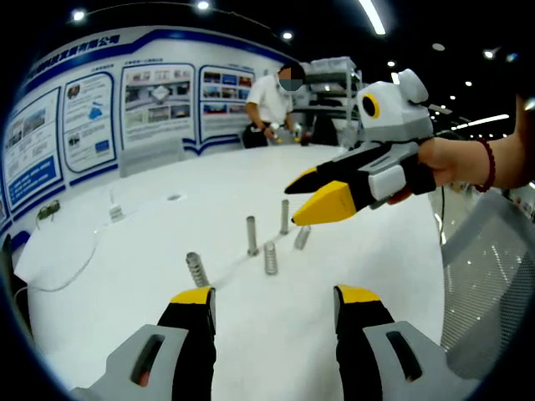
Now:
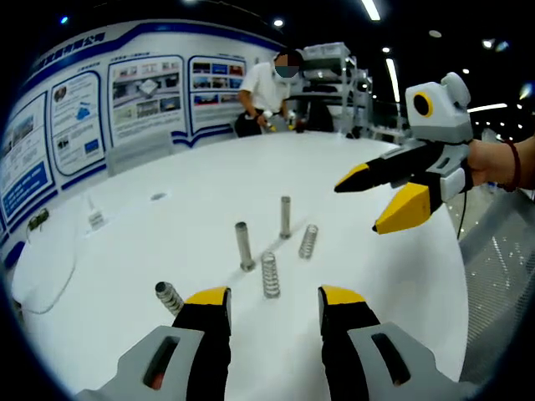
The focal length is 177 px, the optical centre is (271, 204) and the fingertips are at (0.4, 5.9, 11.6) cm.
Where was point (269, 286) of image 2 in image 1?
[270, 268]
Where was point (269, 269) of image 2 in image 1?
[270, 255]
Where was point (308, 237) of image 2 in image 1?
[302, 234]
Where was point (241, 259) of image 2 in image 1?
[248, 246]
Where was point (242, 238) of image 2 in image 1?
[250, 229]
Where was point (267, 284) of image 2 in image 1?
[269, 266]
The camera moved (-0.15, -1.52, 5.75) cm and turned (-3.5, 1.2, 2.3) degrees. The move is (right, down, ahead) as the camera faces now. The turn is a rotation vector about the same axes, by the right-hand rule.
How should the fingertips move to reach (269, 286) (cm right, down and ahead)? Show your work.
Match in image 1: (270, 268)
Lens distortion: too large to triangulate
Depth by eye ≈ 15.9 cm
Right of the camera ≈ -0.1 cm
Down from the camera ≈ 7.9 cm
Offset = (right, down, depth) - fingertips = (-0.1, 7.9, 15.9) - (0.4, 5.9, 11.6) = (-0.5, 2.0, 4.3) cm
If I closed now, would that point be between the fingertips? no
